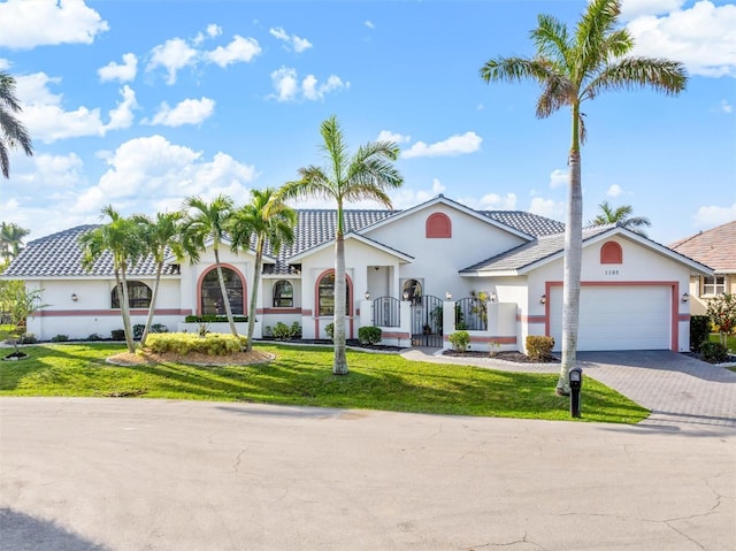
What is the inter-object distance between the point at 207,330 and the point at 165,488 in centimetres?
1366

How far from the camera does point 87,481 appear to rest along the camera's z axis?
829cm

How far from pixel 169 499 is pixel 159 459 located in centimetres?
185

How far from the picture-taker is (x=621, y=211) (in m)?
41.1

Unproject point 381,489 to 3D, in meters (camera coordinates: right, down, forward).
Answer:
(0.19, 3.01, 7.95)

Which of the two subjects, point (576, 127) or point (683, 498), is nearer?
point (683, 498)

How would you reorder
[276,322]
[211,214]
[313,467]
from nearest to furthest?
1. [313,467]
2. [211,214]
3. [276,322]

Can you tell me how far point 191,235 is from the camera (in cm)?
1952

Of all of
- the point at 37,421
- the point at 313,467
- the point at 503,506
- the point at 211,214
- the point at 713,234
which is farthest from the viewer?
the point at 713,234

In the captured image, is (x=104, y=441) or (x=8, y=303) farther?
(x=8, y=303)

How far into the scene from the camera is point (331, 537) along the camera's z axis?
6500 millimetres

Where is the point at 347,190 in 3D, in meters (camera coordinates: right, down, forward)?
(-0.57, -2.40, 15.92)

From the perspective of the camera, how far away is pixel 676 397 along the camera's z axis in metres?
13.9

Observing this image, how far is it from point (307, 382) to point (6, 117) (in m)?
18.3

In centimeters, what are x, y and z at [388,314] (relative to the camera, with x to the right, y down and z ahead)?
(82, 158, 2288)

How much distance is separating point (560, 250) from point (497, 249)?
679cm

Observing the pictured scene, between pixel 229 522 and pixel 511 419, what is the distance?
281 inches

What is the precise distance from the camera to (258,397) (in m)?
14.3

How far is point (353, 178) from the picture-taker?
15.8 meters

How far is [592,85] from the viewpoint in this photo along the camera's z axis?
13609 mm

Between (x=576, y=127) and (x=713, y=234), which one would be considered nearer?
(x=576, y=127)

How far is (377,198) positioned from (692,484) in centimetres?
1044

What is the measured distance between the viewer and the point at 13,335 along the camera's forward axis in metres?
21.9
